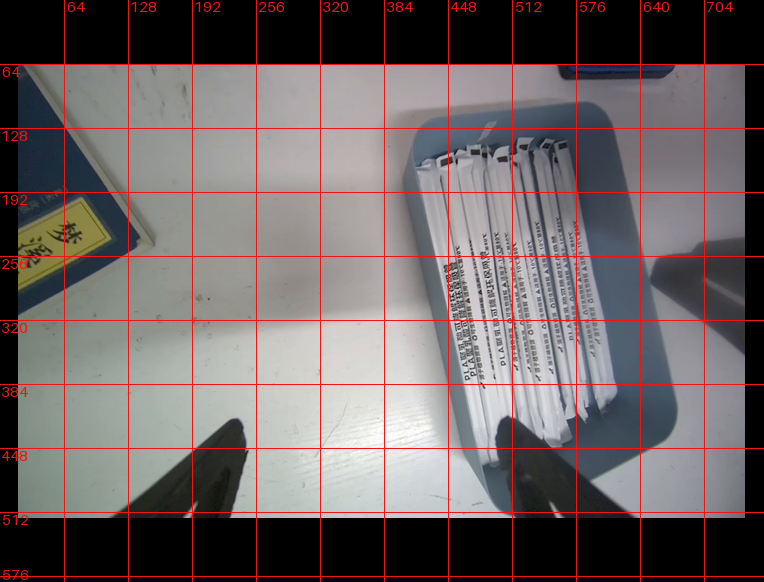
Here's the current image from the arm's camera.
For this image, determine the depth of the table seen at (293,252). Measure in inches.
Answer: Roughly 7.6 in from the viewpoint.
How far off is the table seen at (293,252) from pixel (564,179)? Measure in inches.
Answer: Approximately 10.0 in.
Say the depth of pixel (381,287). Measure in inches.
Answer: Close to 8.1 in.
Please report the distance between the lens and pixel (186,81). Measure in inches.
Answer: I'd estimate 7.3 in.
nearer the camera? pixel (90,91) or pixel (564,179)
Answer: It looks like pixel (90,91) is nearer.
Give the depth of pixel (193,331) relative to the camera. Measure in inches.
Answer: Maybe 7.0 in.
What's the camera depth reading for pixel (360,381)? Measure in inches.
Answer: That's 7.8 in.
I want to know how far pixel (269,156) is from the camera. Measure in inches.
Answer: 7.6 in or so.
